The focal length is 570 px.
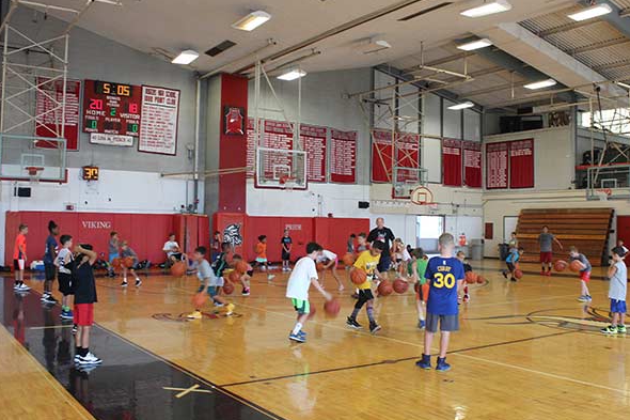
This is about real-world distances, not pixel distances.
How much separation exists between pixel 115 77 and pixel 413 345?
1578cm

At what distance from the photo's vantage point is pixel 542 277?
20.5 m

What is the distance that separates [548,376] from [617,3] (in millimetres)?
15204

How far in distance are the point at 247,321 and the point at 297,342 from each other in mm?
2108

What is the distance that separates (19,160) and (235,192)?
7.25m

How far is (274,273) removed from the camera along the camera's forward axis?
2033 centimetres

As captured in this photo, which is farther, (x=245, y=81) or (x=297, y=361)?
(x=245, y=81)

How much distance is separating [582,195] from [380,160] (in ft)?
32.3

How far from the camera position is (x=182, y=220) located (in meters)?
20.5

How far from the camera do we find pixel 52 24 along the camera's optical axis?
61.6 ft

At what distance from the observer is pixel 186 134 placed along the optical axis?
2168cm

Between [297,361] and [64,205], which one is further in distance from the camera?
[64,205]

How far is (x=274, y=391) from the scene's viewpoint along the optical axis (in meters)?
6.08

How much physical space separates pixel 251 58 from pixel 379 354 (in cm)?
1415

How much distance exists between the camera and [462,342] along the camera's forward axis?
8.90 metres

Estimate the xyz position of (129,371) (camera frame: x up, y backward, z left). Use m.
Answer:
(-1.93, -6.83, 2.22)

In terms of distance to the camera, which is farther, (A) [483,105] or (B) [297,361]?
(A) [483,105]

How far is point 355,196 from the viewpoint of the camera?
85.1 feet

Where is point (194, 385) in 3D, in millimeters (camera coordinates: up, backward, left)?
(-1926, -6269, 1321)

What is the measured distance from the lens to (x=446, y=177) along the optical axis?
29683 millimetres

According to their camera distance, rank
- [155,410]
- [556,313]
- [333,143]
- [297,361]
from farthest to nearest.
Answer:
[333,143] > [556,313] > [297,361] > [155,410]

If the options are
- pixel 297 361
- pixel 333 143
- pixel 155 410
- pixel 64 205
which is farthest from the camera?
pixel 333 143

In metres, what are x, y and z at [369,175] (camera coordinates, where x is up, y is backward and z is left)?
(1.59, -26.46, -2.55)
